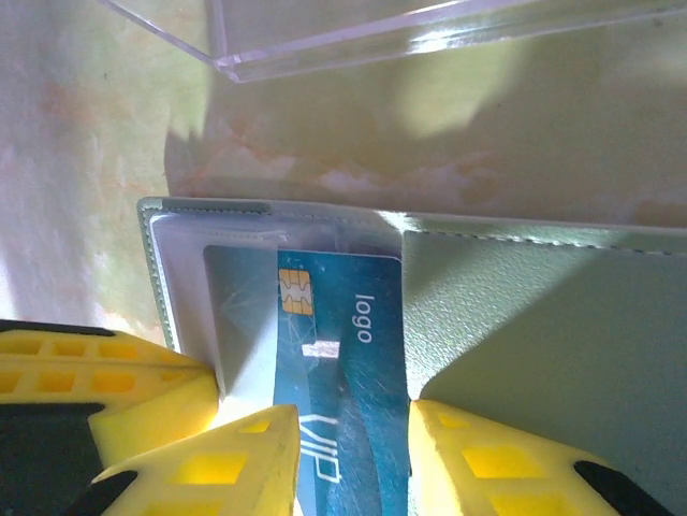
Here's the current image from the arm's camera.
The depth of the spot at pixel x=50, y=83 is 17.4 cm.
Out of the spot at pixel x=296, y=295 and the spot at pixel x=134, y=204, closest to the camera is the spot at pixel x=296, y=295.
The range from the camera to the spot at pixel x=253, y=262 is 11.1 cm.
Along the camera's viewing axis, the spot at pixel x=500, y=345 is 7.8 cm out.
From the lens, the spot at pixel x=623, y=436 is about 7.1 cm away.
